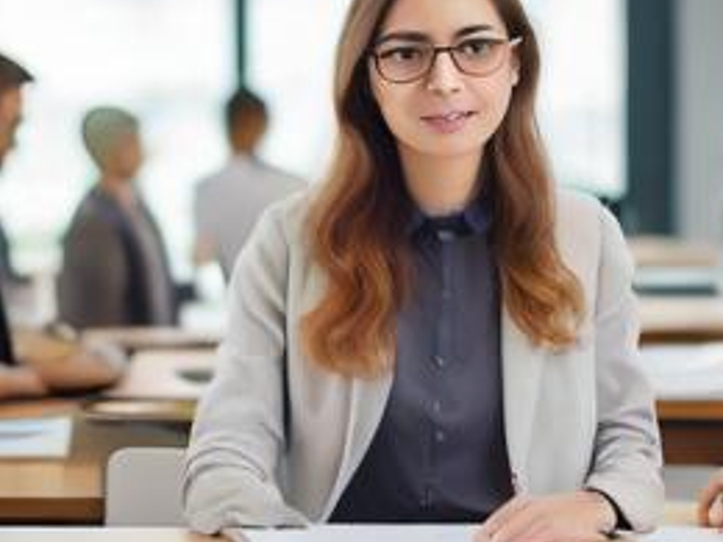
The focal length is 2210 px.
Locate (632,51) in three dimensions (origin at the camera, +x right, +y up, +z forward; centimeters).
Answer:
(143, 116, 1160)

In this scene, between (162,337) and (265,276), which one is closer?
(265,276)

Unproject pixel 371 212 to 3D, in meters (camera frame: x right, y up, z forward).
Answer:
(0.01, 0.08, 2.90)

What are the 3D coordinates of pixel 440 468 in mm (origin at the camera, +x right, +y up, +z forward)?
(103, -256, 2871)

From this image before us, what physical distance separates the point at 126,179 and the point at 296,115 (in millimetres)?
4431

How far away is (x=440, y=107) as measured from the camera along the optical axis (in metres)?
2.81

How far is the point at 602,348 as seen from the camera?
296cm

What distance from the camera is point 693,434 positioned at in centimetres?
422

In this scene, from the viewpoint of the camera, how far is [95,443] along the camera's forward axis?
144 inches

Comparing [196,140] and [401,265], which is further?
[196,140]

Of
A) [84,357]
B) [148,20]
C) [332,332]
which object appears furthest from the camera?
[148,20]

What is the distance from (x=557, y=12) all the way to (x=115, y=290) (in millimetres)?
5227

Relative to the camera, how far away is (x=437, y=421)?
287 cm

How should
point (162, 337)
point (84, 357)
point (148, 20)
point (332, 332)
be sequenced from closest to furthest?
point (332, 332)
point (84, 357)
point (162, 337)
point (148, 20)

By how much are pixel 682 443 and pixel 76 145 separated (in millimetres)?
7613

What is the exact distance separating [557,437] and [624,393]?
0.14m

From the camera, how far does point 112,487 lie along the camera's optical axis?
10.7 ft

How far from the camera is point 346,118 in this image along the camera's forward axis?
9.60 ft

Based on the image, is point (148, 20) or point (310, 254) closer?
point (310, 254)

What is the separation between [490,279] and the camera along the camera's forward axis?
9.59ft

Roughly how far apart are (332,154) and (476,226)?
0.72 ft

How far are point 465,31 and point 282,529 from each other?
0.71 m

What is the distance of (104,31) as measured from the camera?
1148 cm
